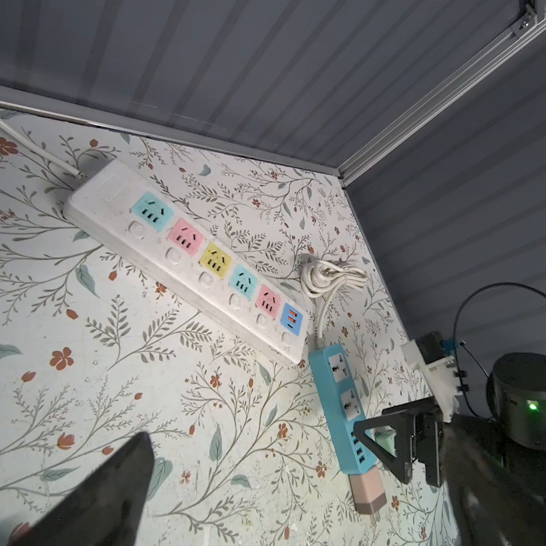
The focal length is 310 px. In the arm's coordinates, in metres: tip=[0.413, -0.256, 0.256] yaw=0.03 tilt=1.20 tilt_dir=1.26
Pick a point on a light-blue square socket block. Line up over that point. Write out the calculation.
Light-blue square socket block: at (329, 365)
Spot straight below the gripper: (94, 485)
Gap right in the picture ~ 0.247 m
Gap up in the picture ~ 0.137 m
Picture right, in the arm's axes = (cos(yaw), sin(yaw)) = (cos(0.03), sin(0.03)) = (1.000, 0.030)
Picture up, in the arm's axes = (-sin(yaw), cos(yaw)) = (-0.030, 1.000)
Move = gap right * picture right + gap up * picture up = 0.247 * (1.000, 0.030) + 0.137 * (-0.030, 1.000) = (0.243, 0.144) m
New position = tip + move = (0.413, -0.256) + (0.243, 0.144) = (0.656, -0.112) m
Distance to move = sqrt(0.243**2 + 0.144**2) = 0.282 m
Already lined up (within 0.02 m)? 0.282 >= 0.02, so no
